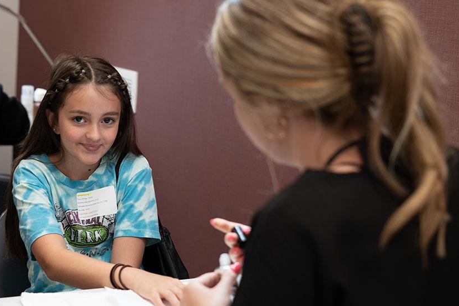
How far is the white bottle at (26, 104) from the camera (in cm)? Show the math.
Opposite edges: (31, 85), (30, 124)
Actual size: about 20.6 cm
Size in pixels = sqrt((31 - 30)^2 + (124 - 85)^2) = 39 px
Focal length: about 660 px
Depth = focal length * actual size / size in pixels = 660 * 20.6 / 39 = 348.6 cm
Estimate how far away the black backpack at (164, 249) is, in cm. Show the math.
Opposite edges: (121, 154), (178, 279)
Actual size: about 34.4 cm
Size in pixels = sqrt((178 - 121)^2 + (279 - 154)^2) = 137 px
Depth = focal length * actual size / size in pixels = 660 * 34.4 / 137 = 165.7 cm
